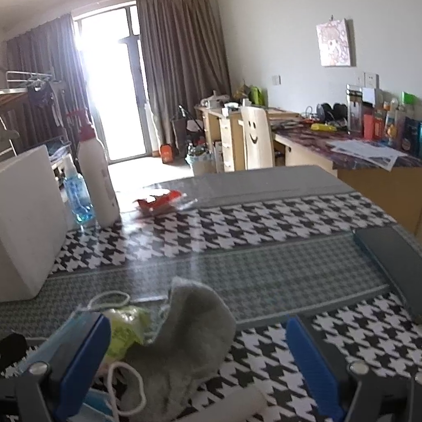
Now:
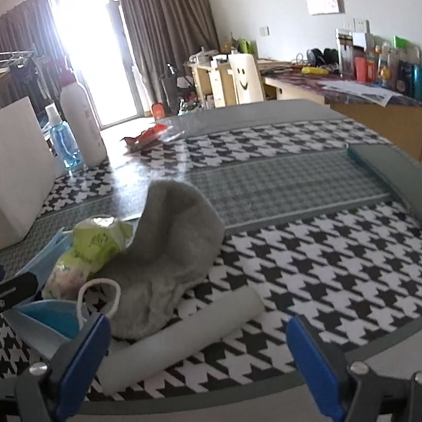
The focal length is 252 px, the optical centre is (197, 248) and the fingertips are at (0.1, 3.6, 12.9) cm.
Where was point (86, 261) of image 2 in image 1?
[111, 354]
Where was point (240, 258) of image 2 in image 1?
[248, 355]
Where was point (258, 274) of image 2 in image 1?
[263, 371]
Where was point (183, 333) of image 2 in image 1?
out of view
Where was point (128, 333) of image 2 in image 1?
[149, 419]
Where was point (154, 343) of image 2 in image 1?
out of view
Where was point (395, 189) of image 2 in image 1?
[393, 281]
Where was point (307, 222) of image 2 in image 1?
[310, 319]
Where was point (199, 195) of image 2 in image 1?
[217, 299]
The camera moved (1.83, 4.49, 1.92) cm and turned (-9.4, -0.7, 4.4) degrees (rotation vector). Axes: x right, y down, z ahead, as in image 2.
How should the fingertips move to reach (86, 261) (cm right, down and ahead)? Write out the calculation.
Same point in image 1: (111, 354)
Lens distortion: too large to triangulate
Estimated depth ≈ 15.8 cm
Right of the camera ≈ -7.5 cm
Down from the camera ≈ 0.8 cm
From the fingertips = (right, down, depth) - fingertips = (-7.5, 0.8, 15.8) - (0.1, 3.6, 12.9) = (-7.6, -2.8, 2.9) cm
Is that point where the fingertips would close? no
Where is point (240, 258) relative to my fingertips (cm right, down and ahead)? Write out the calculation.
Same point in image 1: (248, 355)
Lens distortion: too large to triangulate
Estimated depth ≈ 18.3 cm
Right of the camera = (x - centre x) * depth / focal length = (240 - 197) * 18.3 / 252 = 3.1 cm
Down from the camera = (y - centre y) * depth / focal length = (258 - 248) * 18.3 / 252 = 0.7 cm
From the fingertips = (right, down, depth) - fingertips = (3.1, 0.7, 18.3) - (0.1, 3.6, 12.9) = (3.0, -2.9, 5.4) cm
Is that point where the fingertips would close? no
